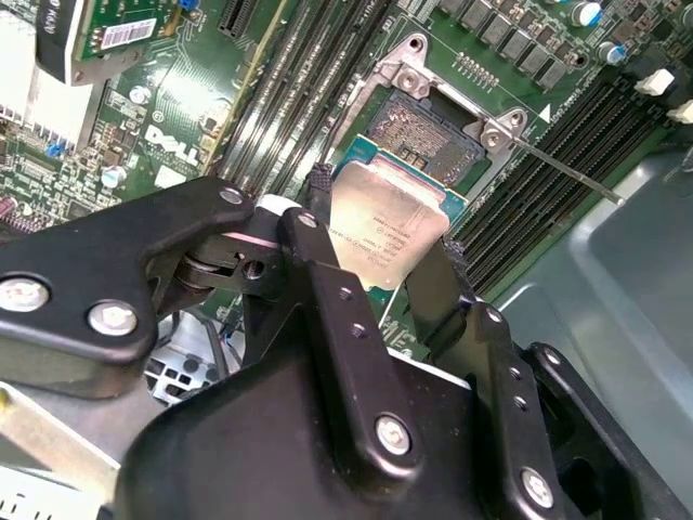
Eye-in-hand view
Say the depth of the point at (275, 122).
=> 19.5 centimeters
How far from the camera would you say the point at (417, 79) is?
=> 18.0 centimeters
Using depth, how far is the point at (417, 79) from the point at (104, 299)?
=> 15.7 centimeters
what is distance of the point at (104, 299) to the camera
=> 6.3 centimeters
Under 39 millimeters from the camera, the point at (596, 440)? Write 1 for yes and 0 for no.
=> 0
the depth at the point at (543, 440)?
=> 7.8 centimeters
